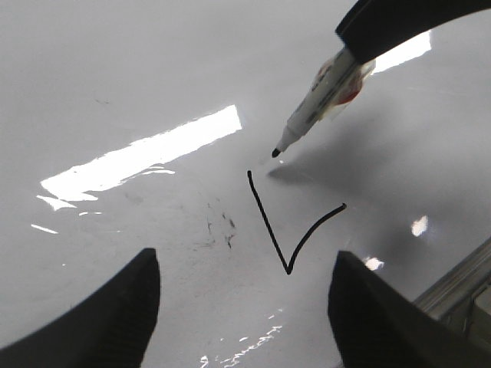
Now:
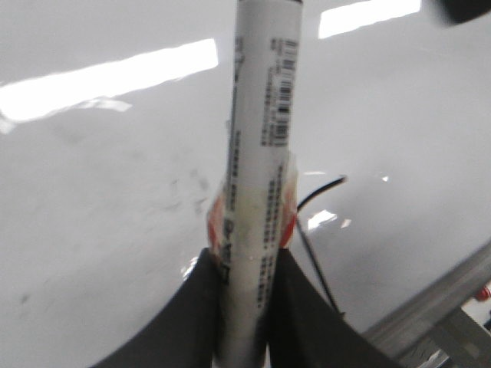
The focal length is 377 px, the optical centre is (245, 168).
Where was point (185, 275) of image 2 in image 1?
[224, 295]
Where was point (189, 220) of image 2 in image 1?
[225, 253]
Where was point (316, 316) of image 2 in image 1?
on the gripper
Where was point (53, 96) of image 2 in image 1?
[122, 169]
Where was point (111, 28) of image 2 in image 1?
[159, 117]
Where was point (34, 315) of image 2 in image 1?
hidden
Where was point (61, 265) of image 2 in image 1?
hidden
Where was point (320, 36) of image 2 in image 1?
hidden
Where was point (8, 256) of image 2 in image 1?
hidden
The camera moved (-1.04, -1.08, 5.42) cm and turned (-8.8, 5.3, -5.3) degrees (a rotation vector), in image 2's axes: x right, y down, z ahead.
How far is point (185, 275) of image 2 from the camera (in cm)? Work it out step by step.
In image 1: (224, 295)
Lens distortion: small
Without the rotation = (224, 295) rotated by (8.8, -5.3, 5.3) degrees = (181, 230)
Parallax in y = 230 - 275 = -45 px
Pixels from centre = 230 - 168 = 62 px
Depth = (focal length * move down - pixels from centre * move ahead) / parallax = (377 * (-1.08) - 62 * 5.42) / (-45) = (-407.16 - 336.04) / (-45) = -743.2 / (-45) = 16.5 cm
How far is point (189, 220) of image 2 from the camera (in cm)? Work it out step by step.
In image 1: (225, 253)
Lens distortion: small
Without the rotation = (225, 253) rotated by (8.8, -5.3, 5.3) degrees = (186, 191)
Parallax in y = 191 - 220 = -29 px
Pixels from centre = 191 - 168 = 23 px
Depth = (focal length * move down - pixels from centre * move ahead) / parallax = (377 * (-1.08) - 23 * 5.42) / (-29) = (-407.16 - 124.66) / (-29) = -531.82 / (-29) = 18.3 cm
